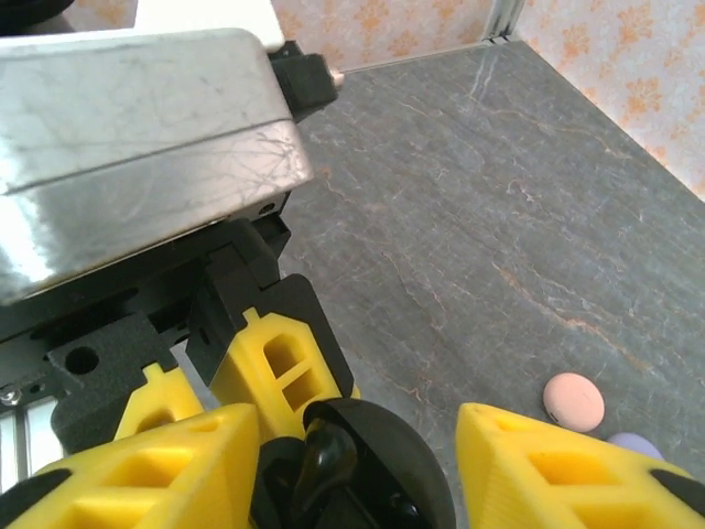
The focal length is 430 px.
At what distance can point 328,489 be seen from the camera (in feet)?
0.304

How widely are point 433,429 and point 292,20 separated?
1.886 feet

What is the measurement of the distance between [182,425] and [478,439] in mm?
54

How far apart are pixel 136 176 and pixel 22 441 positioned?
387 millimetres

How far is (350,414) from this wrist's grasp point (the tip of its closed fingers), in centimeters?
0.5

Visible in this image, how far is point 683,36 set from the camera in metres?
0.535

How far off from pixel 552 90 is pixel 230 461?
0.720 meters

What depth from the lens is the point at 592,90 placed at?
66.3 cm

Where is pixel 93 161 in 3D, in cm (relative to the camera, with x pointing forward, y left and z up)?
(5.2, 3.2, 1.2)

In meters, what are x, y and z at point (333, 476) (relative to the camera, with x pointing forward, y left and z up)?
(0.092, 0.005, -0.046)

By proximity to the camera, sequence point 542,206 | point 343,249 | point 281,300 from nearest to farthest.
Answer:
point 281,300 < point 343,249 < point 542,206

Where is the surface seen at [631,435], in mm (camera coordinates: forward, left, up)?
(353, -228, -145)

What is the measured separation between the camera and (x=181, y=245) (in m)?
0.098

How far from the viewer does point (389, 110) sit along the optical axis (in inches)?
23.06

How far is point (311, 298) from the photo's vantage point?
118mm

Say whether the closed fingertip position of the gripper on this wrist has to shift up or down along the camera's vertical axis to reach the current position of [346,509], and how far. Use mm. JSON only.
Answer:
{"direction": "down", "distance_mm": 20}

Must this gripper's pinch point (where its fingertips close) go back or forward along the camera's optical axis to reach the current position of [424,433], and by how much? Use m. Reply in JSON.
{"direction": "forward", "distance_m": 0.263}

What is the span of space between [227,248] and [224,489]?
0.185ft

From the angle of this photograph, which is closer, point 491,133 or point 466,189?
point 466,189

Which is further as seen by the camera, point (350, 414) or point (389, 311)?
point (389, 311)

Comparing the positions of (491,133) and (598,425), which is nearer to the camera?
(598,425)

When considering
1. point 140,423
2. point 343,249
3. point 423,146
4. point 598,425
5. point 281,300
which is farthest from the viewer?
point 423,146

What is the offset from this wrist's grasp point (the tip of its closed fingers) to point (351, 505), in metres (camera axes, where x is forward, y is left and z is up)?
(0.002, 0.001, -0.019)

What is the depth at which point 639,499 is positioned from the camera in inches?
2.25

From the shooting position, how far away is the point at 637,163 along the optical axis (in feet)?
1.880

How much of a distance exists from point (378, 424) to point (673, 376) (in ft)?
1.420

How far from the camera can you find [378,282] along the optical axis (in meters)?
0.433
